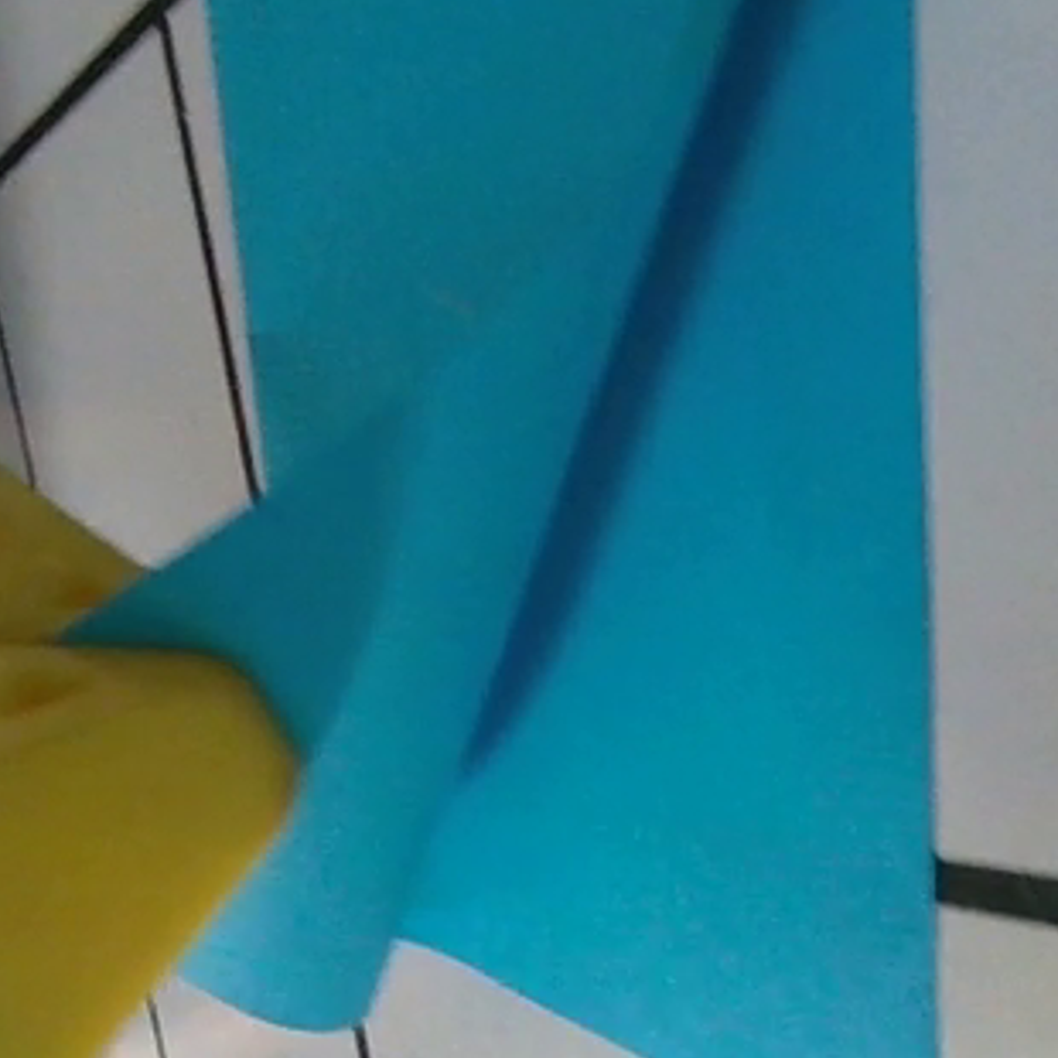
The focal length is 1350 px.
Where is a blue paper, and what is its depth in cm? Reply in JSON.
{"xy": [568, 595], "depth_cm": 13.1}
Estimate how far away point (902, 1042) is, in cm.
11.1
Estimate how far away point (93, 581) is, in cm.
10.6
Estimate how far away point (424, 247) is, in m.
0.136
